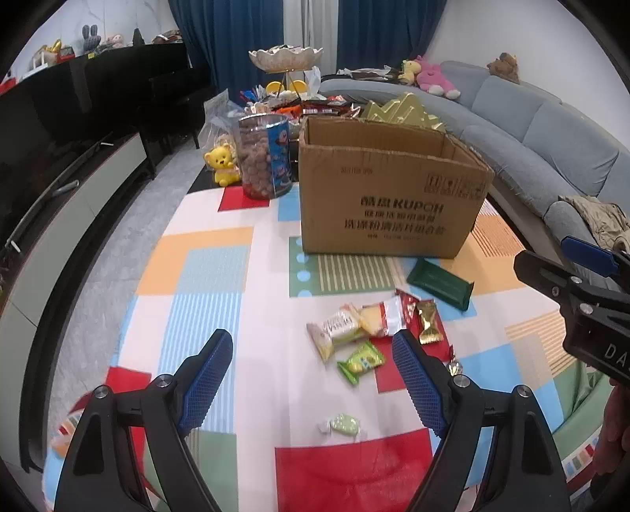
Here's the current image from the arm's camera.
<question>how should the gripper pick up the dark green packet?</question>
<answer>Pinch it lightly across its narrow width so the contents don't get crushed.</answer>
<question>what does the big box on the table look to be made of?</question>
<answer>brown corrugated cardboard</answer>
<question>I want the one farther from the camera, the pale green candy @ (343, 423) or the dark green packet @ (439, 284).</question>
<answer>the dark green packet</answer>
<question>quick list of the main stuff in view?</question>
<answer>box, wrapped snacks, clear jar, stuffed toys, sofa, curtains, patterned tablecloth</answer>
